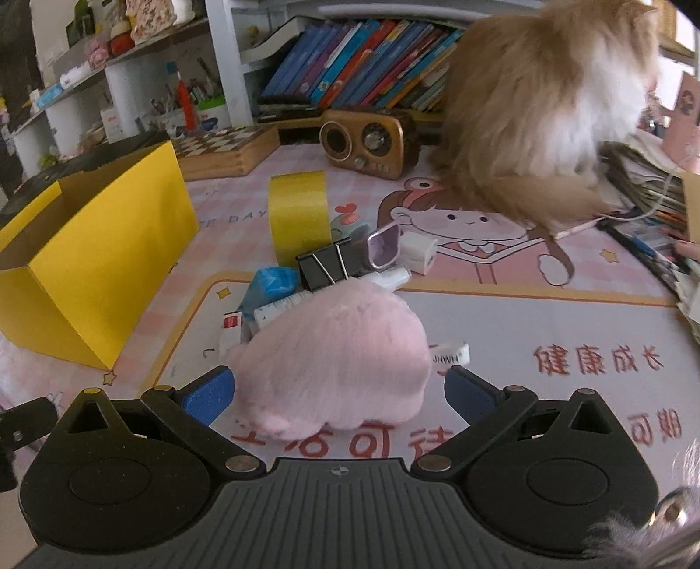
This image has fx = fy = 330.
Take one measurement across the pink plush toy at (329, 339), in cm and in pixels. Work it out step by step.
Real size ≈ 7.2 cm
Edges: (321, 289), (345, 430)
Apparent size = √((345 - 321)² + (430 - 289)²) = 143 px
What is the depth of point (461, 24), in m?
0.397
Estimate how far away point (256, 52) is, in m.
0.478
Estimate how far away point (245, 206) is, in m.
0.394
